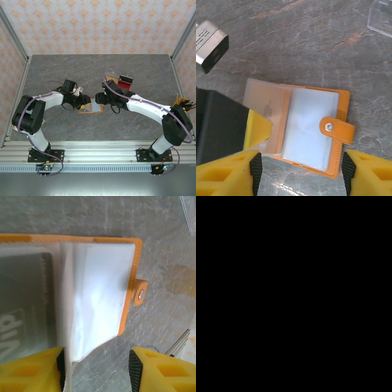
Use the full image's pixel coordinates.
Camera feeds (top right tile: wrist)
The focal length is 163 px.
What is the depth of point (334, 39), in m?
0.222
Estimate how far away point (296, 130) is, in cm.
20.7
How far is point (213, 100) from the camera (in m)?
0.129
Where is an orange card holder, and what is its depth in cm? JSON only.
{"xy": [310, 122], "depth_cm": 20.1}
